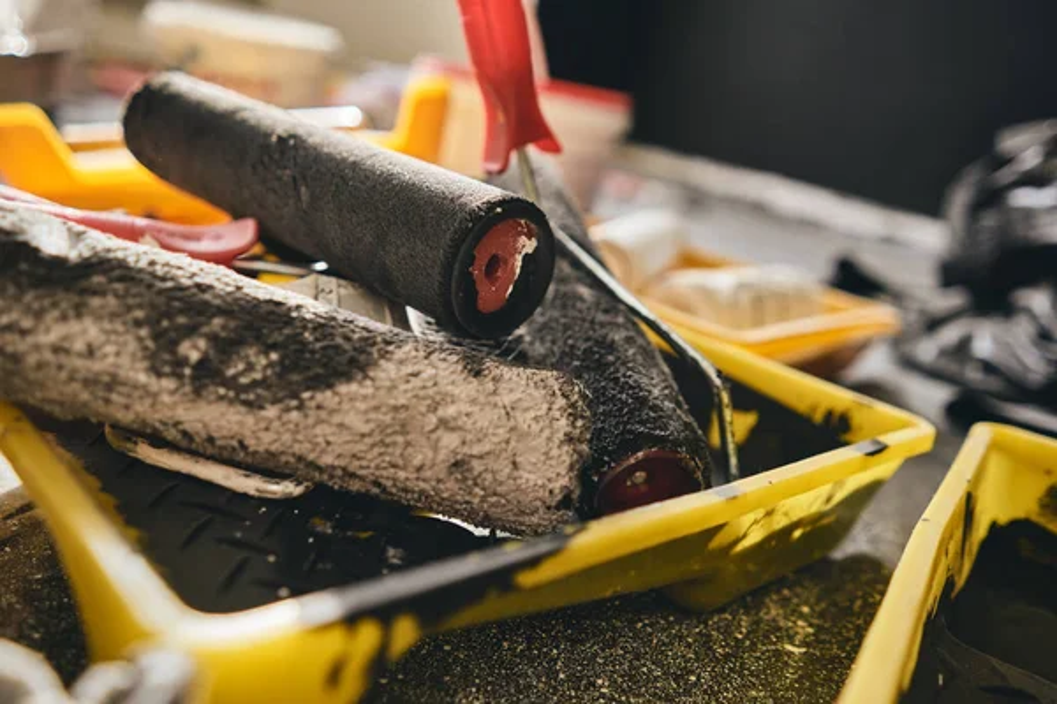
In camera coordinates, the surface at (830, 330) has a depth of 27.3 inches.
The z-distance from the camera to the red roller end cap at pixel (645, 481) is 17.6 inches.
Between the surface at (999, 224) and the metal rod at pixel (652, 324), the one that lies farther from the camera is the surface at (999, 224).
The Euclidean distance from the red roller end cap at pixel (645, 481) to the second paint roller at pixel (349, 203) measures 6.4 inches.
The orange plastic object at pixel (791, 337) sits 26.3 inches from the camera.
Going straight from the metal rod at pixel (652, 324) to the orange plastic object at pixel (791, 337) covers 7.2 inches.
